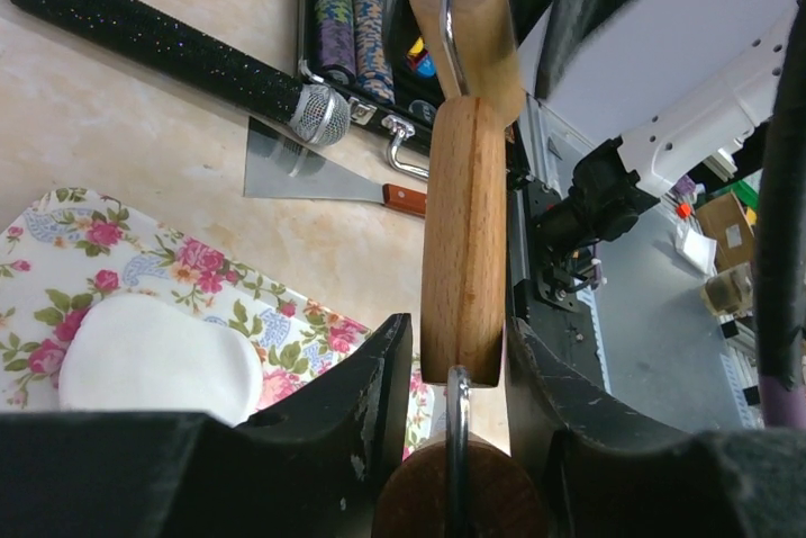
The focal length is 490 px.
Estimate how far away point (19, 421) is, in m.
0.034
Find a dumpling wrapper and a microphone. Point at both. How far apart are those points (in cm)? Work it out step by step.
Dumpling wrapper: pixel (154, 360), depth ≈ 26.8 cm
Microphone: pixel (118, 23), depth ≈ 33.4 cm
Offset across the image ≈ 23.2 cm
Depth offset = 33.4 - 26.8 = 6.6 cm
Distance = sqrt(offset across the image^2 + depth offset^2) = sqrt(23.2^2 + 6.6^2) = 24.1 cm
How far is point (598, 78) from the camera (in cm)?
78.9
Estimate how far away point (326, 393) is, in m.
0.086
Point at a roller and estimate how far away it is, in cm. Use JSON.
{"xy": [465, 223], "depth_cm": 13.6}
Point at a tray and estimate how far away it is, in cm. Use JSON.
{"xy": [81, 251], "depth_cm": 27.9}
